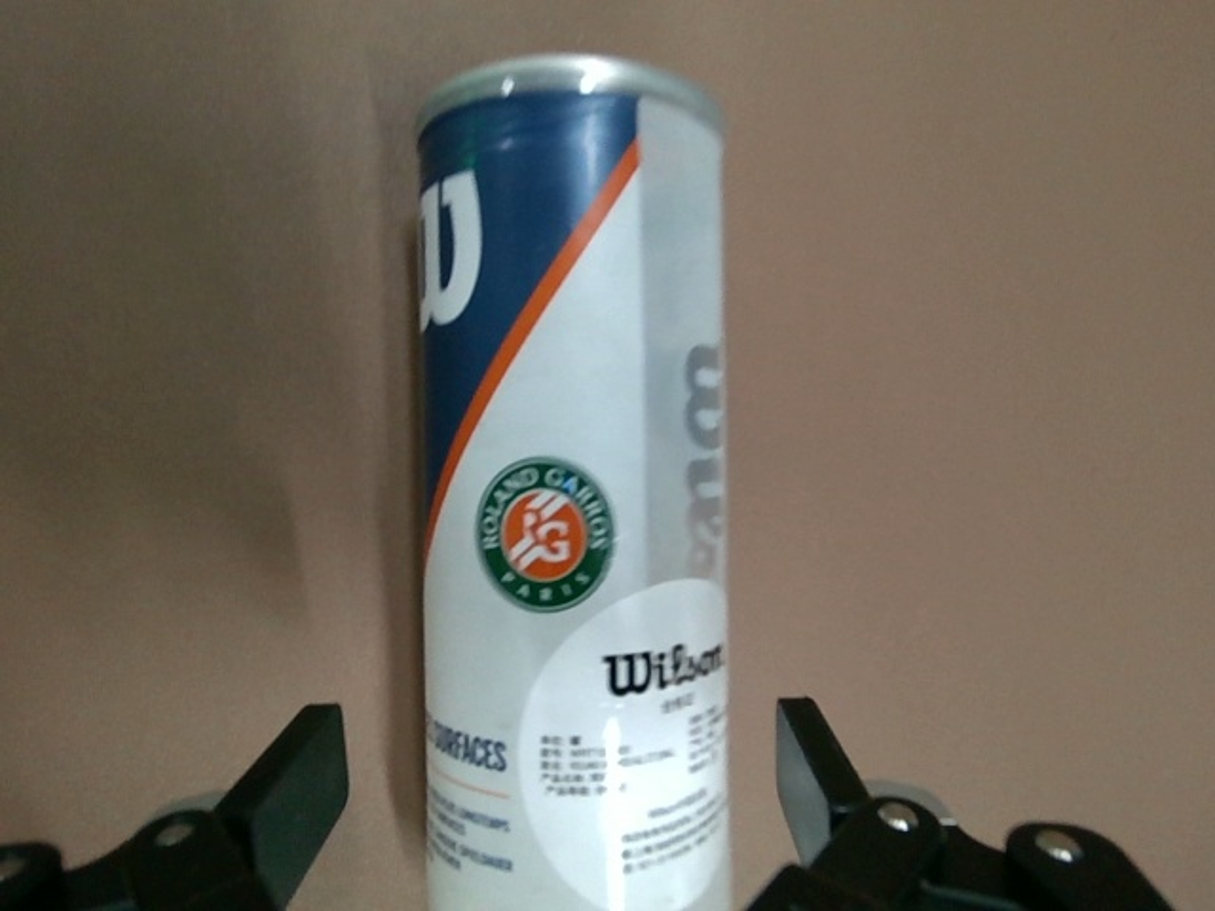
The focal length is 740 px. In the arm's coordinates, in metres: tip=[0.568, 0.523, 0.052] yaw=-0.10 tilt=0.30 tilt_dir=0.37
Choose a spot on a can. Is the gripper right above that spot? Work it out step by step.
Can: at (572, 226)
Spot straight below the gripper: (563, 725)
Error right in the picture ≈ -0.001 m
Error up in the picture ≈ 0.105 m
Picture right, in the arm's axes = (cos(yaw), sin(yaw)) = (cos(-0.10), sin(-0.10)) = (0.995, -0.100)
Picture up, in the arm's axes = (-sin(yaw), cos(yaw)) = (0.100, 0.995)
Move = error right × picture right + error up × picture up = -0.001 × (0.995, -0.100) + 0.105 × (0.100, 0.995) = (0.010, 0.105) m
Goal = tip + move = (0.568, 0.523) + (0.010, 0.105) = (0.578, 0.628) m
Length of the move = √(0.010² + 0.105²) = 0.105 m
Lined up (within 0.02 m)? 0.105 ≥ 0.02, so no
